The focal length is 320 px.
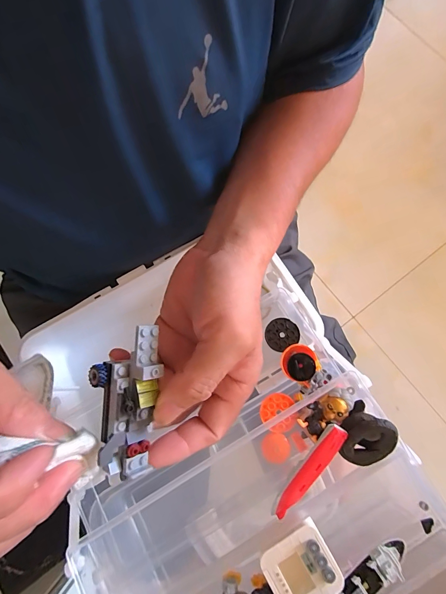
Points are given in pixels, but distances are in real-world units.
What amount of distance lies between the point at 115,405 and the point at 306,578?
0.158 meters

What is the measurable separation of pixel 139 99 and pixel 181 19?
0.042 meters

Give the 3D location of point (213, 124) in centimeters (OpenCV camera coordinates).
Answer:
(-0.6, -11.8, 21.7)

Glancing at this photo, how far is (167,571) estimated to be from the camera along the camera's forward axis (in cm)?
30.8

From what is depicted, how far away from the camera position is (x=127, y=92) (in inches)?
6.61

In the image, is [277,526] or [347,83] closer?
[277,526]

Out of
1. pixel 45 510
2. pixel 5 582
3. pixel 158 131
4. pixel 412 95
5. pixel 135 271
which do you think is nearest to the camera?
pixel 45 510

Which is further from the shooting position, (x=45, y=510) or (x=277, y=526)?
(x=277, y=526)

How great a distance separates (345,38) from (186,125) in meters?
0.155

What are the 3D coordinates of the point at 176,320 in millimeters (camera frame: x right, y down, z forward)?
(-35, 18, 242)

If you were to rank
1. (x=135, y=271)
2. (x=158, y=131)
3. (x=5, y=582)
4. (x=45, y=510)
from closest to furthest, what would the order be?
(x=45, y=510)
(x=158, y=131)
(x=135, y=271)
(x=5, y=582)

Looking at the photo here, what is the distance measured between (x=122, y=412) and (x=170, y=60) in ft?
0.642

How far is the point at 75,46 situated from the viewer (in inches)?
5.63

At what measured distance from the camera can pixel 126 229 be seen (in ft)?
0.851

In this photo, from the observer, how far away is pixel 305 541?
199mm

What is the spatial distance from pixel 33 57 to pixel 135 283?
0.714 ft

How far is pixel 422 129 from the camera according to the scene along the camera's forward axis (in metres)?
0.975

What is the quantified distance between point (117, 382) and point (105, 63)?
0.552 ft

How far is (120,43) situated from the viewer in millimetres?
149

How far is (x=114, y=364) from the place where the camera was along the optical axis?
191 millimetres

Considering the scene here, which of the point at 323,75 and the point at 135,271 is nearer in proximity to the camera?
the point at 323,75

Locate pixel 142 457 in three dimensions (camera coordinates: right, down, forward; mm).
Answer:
(-50, 100, 197)

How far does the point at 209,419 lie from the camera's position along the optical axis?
218 millimetres
